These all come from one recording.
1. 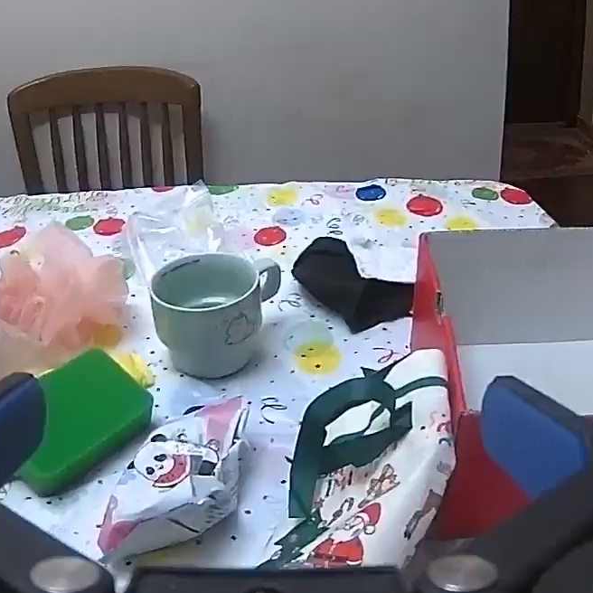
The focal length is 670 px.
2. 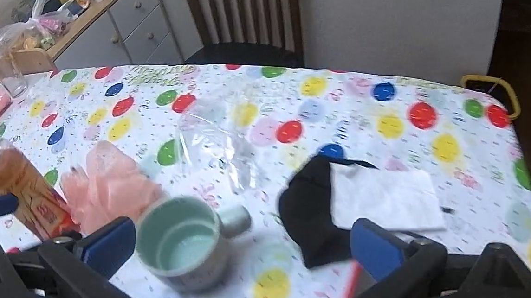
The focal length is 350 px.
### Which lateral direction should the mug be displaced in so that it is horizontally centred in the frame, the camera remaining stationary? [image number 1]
Right.

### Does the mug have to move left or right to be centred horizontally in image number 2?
Right.

